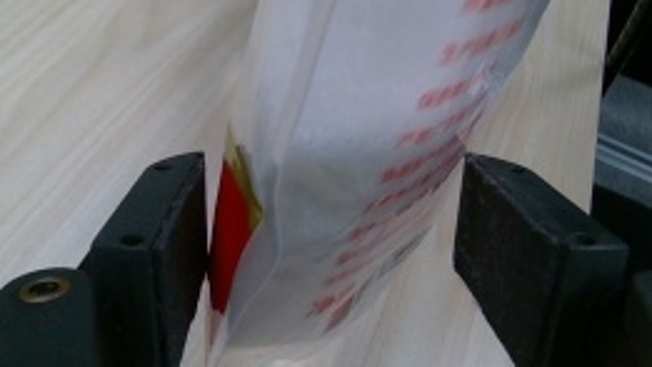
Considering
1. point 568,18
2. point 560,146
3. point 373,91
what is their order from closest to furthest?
point 373,91 → point 560,146 → point 568,18

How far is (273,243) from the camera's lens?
105 mm

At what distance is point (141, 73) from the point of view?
0.884 feet

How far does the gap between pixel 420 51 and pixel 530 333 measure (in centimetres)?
4.7

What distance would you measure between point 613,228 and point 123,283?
0.377 meters

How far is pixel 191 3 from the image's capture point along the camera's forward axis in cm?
31.2

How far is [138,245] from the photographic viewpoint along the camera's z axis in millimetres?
76

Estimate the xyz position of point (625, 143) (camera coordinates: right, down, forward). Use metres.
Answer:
(0.713, -0.094, 1.327)

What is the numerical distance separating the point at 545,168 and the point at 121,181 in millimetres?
212

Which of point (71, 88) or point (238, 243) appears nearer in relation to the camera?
point (238, 243)

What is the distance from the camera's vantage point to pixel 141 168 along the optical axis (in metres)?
0.234

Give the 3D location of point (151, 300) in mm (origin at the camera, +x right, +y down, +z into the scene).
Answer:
(-25, 17, 77)

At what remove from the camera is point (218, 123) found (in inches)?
10.23

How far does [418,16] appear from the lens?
8.5cm

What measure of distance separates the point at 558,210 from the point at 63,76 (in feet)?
0.797

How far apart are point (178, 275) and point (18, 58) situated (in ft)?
0.744

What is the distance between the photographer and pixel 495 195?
0.312ft

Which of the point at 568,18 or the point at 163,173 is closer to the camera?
the point at 163,173

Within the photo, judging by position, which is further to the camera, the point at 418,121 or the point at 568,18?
the point at 568,18

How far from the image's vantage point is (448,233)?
249 millimetres

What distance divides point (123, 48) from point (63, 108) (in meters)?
0.050

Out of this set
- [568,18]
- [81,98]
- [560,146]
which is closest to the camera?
[81,98]

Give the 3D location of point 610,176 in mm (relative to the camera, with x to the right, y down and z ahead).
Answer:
(633, -16, 1237)
